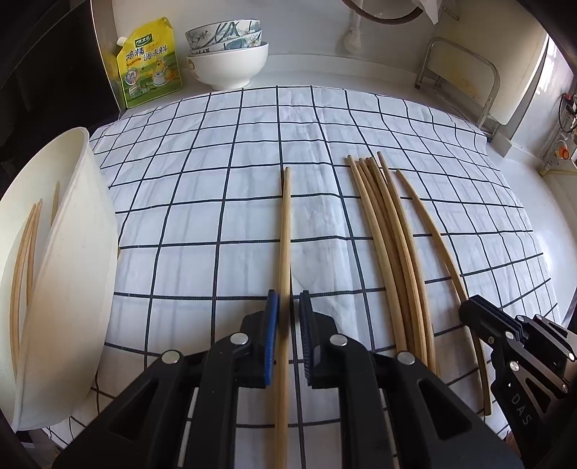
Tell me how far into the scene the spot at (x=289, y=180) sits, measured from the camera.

~6.8 inches

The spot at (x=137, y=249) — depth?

~5.6 inches

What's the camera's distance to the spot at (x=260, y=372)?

~2.6 inches

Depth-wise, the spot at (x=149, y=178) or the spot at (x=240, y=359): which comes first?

The spot at (x=240, y=359)

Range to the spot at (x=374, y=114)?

~9.6 inches

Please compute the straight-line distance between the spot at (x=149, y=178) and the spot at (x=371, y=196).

~8.0 inches

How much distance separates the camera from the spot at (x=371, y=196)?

~6.5 inches

